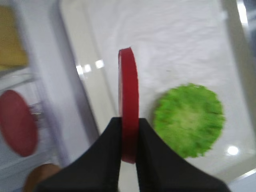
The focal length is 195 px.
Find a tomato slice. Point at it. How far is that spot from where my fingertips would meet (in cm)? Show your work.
Where the fingertips would meet: at (130, 131), depth ≈ 12.1 cm
Tomato slice: at (129, 116), depth ≈ 10.1 cm
Ahead = object depth − fingertip depth = 10.1 − 12.1 = -2.0 cm
Right of the fingertips ≈ -0.1 cm
Down from the fingertips ≈ -1.3 cm
Total distance = √(ahead² + right² + down²) = √((-2.0)² + (-0.1)² + (-1.3)²) = 2.4 cm
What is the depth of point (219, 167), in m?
0.328
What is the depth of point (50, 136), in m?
0.288
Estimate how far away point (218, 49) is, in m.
0.314
